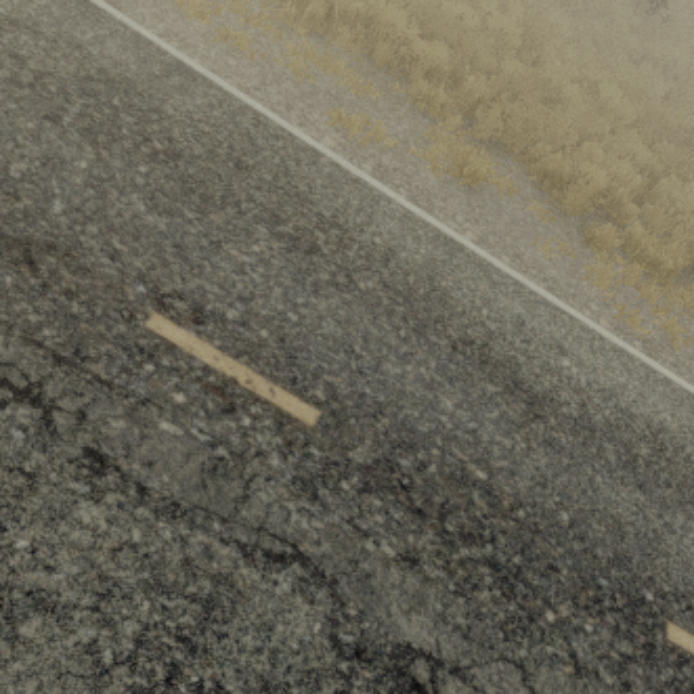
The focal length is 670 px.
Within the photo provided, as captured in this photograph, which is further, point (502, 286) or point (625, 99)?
point (625, 99)

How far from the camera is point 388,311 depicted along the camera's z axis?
6.60m

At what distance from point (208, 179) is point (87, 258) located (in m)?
1.76

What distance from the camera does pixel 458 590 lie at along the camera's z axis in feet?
16.1

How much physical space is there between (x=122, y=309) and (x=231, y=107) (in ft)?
11.1

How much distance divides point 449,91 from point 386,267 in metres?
4.59

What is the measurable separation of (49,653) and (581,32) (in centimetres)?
1463

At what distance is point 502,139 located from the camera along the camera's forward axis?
1060 centimetres

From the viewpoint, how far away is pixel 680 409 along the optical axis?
809 cm

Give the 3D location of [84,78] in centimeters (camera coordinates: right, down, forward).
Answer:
(-251, -247, 662)

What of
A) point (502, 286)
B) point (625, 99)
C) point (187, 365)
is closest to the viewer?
point (187, 365)

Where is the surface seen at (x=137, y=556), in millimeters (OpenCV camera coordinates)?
(-1314, 1311, 3912)

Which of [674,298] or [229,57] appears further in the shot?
[674,298]

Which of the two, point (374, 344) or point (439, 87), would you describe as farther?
point (439, 87)

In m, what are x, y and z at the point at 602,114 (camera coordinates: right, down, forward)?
(4.15, -3.71, 12.76)

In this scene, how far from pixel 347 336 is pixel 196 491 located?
223 centimetres

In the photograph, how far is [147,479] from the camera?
427cm

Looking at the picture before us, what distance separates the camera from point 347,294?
6449mm

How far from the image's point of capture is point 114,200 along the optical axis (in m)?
5.74

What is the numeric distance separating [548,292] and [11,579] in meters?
6.74

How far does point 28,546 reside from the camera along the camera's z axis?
364 centimetres

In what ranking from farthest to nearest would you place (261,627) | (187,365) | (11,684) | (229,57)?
(229,57) > (187,365) > (261,627) > (11,684)

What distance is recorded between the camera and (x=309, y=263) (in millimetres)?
6475
